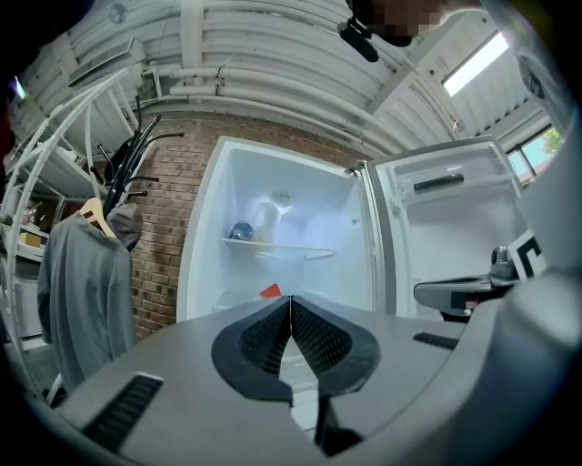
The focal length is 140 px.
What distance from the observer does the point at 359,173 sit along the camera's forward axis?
16.99 inches

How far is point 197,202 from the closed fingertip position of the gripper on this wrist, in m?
0.279

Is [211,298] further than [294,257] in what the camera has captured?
No

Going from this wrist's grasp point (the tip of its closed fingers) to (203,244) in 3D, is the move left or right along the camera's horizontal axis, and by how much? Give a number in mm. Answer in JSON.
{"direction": "left", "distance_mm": 183}

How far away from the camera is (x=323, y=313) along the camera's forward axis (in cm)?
7.2

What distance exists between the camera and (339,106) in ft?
3.417

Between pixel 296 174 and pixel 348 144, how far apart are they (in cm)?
155.7

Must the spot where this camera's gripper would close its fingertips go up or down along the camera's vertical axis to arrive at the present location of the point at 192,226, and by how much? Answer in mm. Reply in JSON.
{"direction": "up", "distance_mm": 63}

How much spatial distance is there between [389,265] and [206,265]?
1.406 feet

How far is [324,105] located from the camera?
1083mm

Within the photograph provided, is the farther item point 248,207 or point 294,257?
point 294,257

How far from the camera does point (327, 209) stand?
59.4cm

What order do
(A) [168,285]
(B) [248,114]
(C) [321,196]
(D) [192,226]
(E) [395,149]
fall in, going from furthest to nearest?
(E) [395,149]
(B) [248,114]
(A) [168,285]
(C) [321,196]
(D) [192,226]

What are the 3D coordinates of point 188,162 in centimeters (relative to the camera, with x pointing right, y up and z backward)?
(-81.4, 54.6, -87.9)

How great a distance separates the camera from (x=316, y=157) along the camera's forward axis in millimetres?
1274

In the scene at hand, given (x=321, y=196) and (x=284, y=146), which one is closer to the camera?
(x=321, y=196)

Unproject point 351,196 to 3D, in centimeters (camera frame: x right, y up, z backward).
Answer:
(21.4, 12.3, -45.4)

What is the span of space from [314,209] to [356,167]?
275 mm

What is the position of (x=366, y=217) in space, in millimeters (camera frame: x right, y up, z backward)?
(227, 38, -377)

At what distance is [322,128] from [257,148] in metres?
1.418

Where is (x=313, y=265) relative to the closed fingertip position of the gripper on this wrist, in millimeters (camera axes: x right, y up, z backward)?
(102, -116, -545)

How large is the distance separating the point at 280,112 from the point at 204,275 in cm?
153.9

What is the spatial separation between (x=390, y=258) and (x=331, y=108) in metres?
1.582

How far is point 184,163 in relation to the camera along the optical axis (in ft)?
2.845

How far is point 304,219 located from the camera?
0.756 metres

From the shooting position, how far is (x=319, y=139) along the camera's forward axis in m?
1.382

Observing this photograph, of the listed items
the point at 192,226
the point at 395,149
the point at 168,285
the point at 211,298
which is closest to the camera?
the point at 192,226
